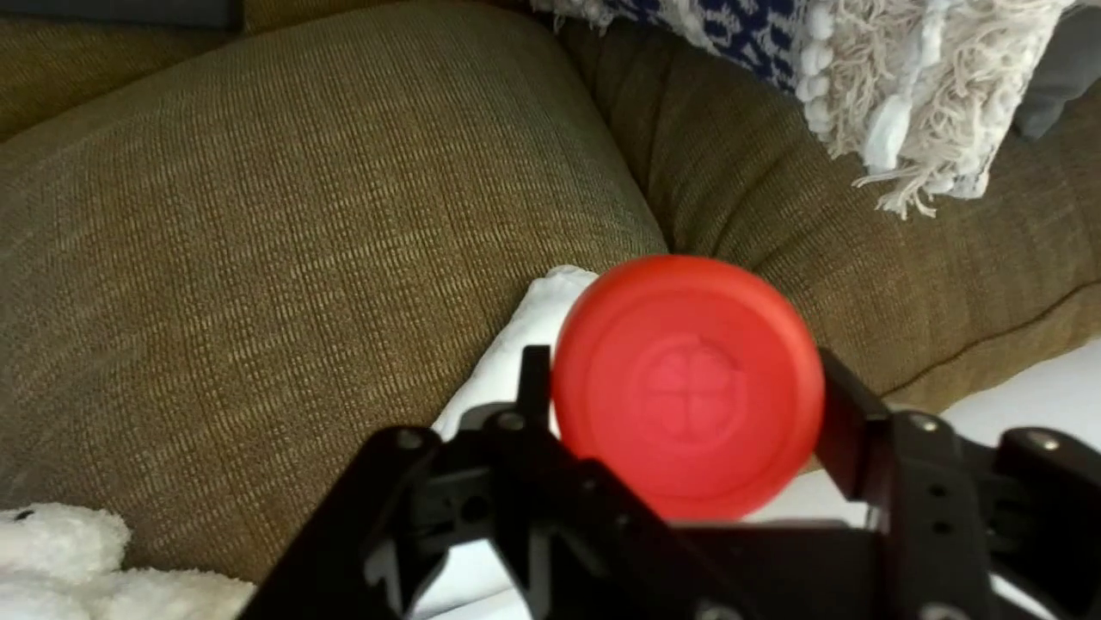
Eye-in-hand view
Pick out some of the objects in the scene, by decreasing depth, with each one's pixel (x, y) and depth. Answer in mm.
- brown couch cushion: [931, 314]; 504 mm
- brown couch cushion: [47, 69]; 485 mm
- gray fabric: [1070, 65]; 471 mm
- brown couch cushion: [224, 272]; 396 mm
- white cloth: [473, 584]; 394 mm
- fringed woven blanket: [927, 93]; 313 mm
- white plush toy: [58, 561]; 312 mm

